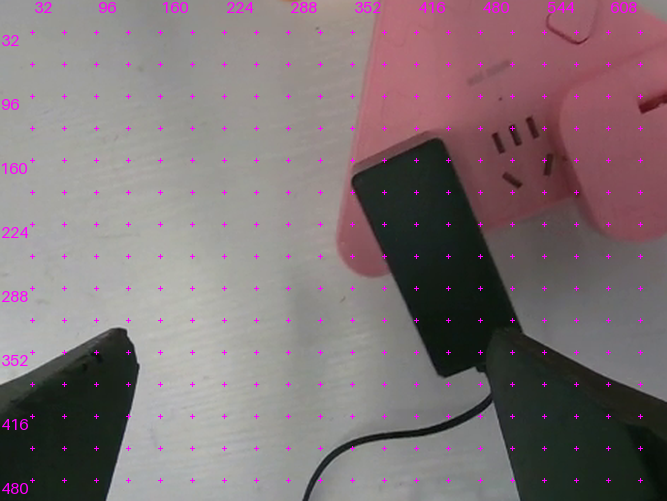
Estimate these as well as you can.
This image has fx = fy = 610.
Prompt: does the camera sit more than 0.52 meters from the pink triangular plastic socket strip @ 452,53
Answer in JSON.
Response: {"result": false}

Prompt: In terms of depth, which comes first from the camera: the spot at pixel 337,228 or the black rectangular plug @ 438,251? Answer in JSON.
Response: {"result": "black rectangular plug @ 438,251"}

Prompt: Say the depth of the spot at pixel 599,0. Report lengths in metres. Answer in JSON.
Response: {"result_m": 0.205}

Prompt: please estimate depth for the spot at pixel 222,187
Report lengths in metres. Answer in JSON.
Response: {"result_m": 0.273}

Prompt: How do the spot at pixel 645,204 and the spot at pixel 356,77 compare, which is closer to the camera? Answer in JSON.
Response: {"result": "spot at pixel 645,204"}

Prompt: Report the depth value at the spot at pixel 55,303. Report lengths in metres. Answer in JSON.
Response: {"result_m": 0.288}

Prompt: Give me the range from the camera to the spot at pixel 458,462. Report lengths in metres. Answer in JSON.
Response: {"result_m": 0.255}

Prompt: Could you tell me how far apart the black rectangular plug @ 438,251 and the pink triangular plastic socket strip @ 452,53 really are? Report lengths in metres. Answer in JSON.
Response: {"result_m": 0.075}

